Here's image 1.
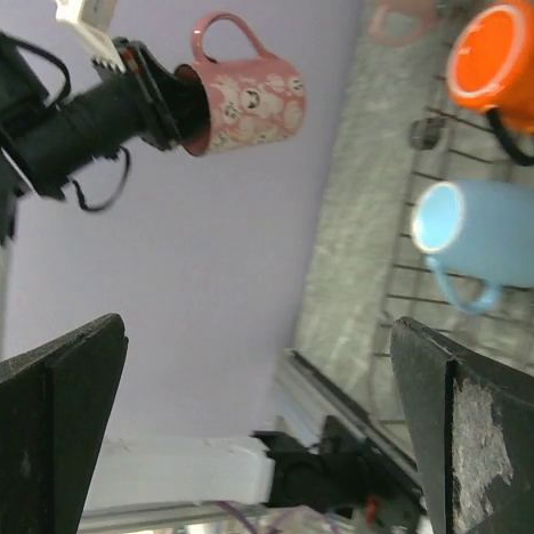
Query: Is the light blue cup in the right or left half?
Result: Right.
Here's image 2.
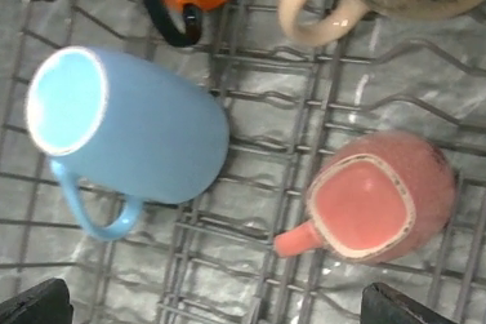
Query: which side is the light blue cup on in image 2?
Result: Left.
